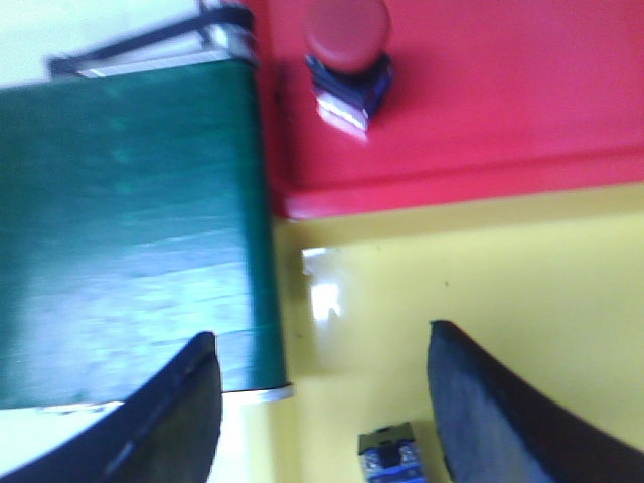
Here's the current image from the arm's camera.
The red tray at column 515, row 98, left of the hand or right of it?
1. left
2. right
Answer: 2. right
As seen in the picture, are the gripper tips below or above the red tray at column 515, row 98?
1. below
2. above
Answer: 1. below
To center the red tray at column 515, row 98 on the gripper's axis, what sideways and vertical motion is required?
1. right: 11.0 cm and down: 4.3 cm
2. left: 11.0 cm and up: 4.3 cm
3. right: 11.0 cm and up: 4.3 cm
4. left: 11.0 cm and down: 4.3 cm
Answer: 3. right: 11.0 cm and up: 4.3 cm
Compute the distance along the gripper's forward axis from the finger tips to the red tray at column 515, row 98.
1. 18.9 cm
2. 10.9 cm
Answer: 1. 18.9 cm
